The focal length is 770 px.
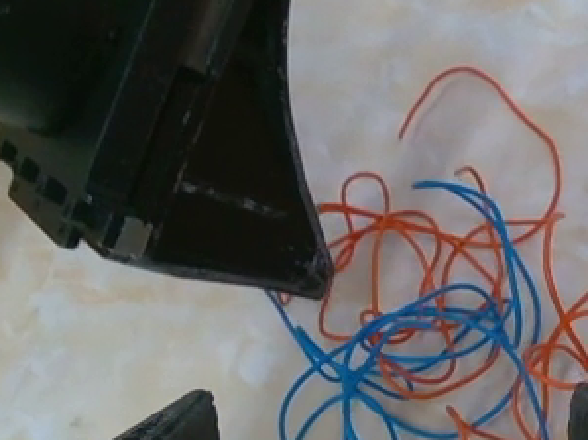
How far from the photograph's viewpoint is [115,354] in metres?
0.310

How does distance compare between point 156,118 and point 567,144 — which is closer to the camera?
point 156,118

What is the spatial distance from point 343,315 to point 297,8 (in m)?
0.161

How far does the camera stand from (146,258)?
8.12 inches

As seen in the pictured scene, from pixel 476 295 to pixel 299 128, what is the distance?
4.38 inches

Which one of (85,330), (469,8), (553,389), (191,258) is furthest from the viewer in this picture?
(469,8)

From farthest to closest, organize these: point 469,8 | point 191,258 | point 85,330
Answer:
point 469,8, point 85,330, point 191,258

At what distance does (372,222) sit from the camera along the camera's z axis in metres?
0.307

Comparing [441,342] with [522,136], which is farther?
[522,136]

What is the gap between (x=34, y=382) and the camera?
12.36 inches

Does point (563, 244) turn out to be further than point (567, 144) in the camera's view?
No

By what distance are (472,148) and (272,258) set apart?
0.371ft

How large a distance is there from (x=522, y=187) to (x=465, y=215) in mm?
25

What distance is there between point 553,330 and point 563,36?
0.137 metres

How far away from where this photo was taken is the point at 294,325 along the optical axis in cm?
29.4

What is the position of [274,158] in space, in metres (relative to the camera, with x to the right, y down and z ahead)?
(-0.005, -0.017, 0.230)

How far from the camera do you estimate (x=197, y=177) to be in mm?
215

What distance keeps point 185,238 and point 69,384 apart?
4.77 inches

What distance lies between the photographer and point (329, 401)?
274 mm

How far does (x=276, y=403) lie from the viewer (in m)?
0.280

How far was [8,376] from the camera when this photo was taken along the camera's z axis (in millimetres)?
319

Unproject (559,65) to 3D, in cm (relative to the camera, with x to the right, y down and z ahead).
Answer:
(11.2, -6.5, 32.0)

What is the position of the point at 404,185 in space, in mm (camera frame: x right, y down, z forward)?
(45, -14, 312)
